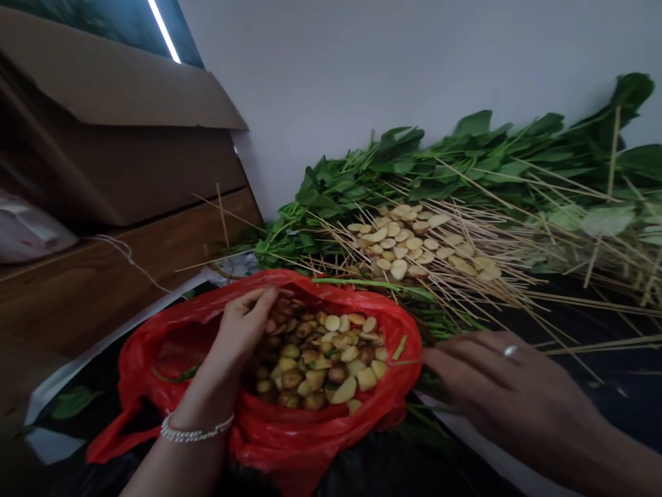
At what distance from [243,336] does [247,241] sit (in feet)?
1.43

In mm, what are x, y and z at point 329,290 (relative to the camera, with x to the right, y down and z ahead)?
(-3, 90, 348)

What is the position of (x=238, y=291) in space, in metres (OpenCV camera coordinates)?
(-0.157, 0.096, 0.362)

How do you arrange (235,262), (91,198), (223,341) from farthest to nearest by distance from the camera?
1. (235,262)
2. (91,198)
3. (223,341)

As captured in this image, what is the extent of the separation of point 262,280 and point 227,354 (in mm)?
169

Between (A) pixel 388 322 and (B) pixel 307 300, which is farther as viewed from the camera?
(B) pixel 307 300

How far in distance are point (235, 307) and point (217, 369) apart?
0.265ft

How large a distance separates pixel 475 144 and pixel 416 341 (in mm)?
446

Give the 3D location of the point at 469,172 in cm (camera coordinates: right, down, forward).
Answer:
(25.1, -18.2, 39.5)

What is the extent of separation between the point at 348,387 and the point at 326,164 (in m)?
0.51

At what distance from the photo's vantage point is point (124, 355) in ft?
0.84

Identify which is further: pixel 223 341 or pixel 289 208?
pixel 289 208

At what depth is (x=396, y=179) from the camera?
0.46 metres

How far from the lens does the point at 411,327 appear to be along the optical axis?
26.4cm

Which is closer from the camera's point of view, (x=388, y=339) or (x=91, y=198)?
(x=388, y=339)

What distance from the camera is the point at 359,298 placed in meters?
0.32

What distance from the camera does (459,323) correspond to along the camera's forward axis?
344 mm

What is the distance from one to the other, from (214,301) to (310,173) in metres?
0.36

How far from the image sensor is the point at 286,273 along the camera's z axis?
15.41 inches

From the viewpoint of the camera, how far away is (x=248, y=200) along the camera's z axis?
0.67m

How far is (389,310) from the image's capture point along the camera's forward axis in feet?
0.96

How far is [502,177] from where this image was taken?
0.36m

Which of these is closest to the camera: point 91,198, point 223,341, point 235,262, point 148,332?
point 223,341
